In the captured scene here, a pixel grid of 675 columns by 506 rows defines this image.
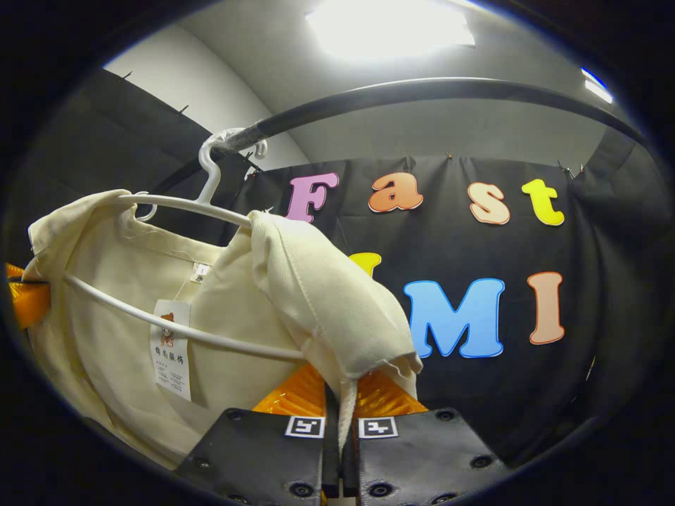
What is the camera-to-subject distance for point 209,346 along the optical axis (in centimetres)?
12.5

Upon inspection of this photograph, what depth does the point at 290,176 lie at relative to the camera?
1162 mm

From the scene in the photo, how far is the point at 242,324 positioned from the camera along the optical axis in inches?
5.26

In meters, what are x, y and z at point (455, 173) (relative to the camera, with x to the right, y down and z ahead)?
(0.525, -0.406, 0.850)

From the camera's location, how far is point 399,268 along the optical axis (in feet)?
2.42

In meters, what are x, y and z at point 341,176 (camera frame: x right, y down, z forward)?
(0.018, -0.433, 1.053)

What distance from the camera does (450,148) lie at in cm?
218.7

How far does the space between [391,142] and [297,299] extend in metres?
2.79

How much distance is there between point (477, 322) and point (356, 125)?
2540mm

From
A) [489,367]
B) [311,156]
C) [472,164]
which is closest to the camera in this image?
[489,367]

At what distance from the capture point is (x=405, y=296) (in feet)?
2.24

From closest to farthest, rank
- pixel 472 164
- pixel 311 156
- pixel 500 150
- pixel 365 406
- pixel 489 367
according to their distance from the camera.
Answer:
pixel 365 406, pixel 489 367, pixel 472 164, pixel 500 150, pixel 311 156

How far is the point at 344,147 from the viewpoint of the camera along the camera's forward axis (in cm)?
257.7

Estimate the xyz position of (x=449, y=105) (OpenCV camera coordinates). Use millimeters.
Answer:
(1148, -1750, 1616)

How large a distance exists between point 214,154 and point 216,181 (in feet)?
0.13

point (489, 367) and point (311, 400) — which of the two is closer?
point (311, 400)

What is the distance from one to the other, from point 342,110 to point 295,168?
3.846 feet

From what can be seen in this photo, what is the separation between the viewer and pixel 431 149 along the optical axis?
90.10 inches

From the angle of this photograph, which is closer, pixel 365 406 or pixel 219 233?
pixel 365 406

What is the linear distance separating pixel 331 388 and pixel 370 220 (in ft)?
2.70

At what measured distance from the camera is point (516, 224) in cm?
64.1

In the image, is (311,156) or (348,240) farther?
(311,156)

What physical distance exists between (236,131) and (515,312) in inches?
31.80
